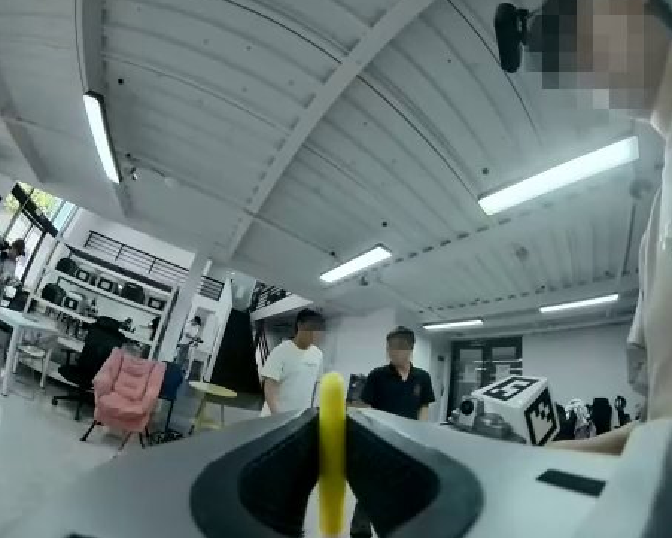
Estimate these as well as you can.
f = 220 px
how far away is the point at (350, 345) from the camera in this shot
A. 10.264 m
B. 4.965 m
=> B.
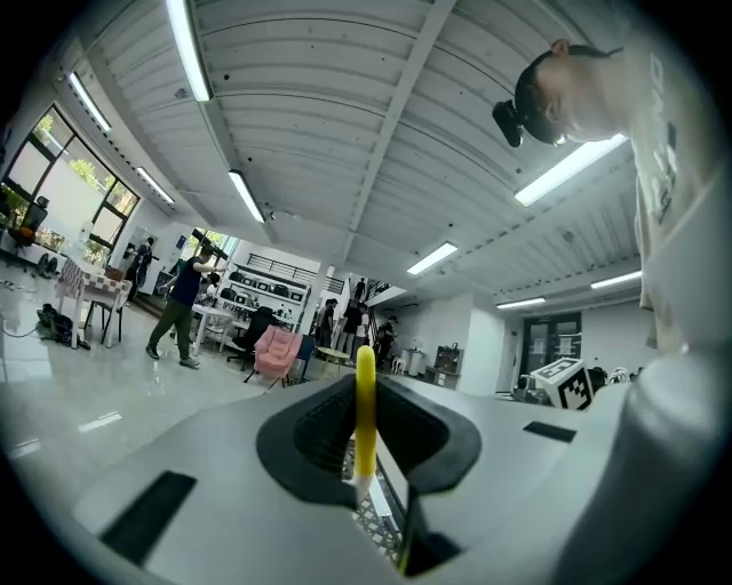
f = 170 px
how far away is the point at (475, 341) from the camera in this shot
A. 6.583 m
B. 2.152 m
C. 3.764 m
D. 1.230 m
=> C.
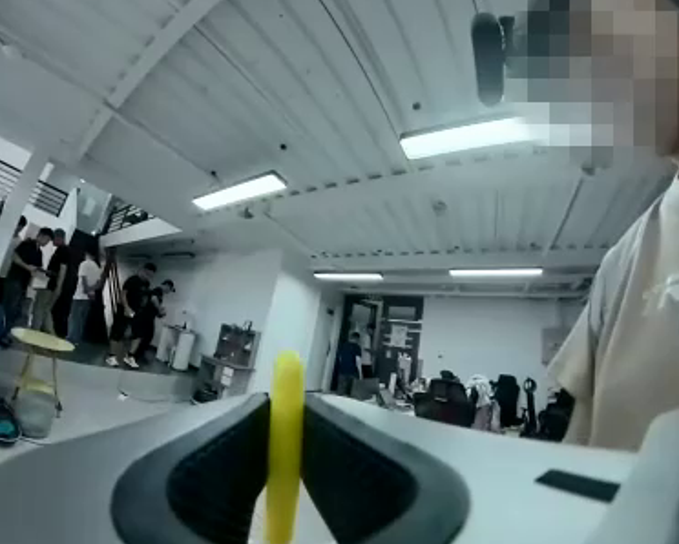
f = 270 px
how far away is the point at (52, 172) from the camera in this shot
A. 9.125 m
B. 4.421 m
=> B.
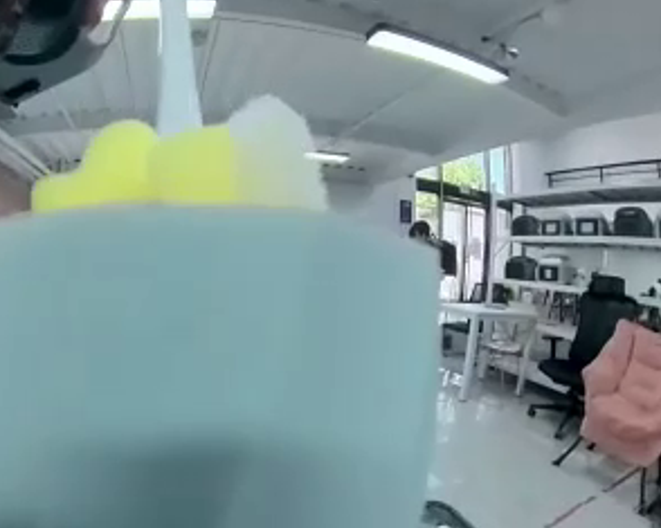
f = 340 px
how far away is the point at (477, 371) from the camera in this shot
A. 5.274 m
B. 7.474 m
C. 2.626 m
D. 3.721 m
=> D.
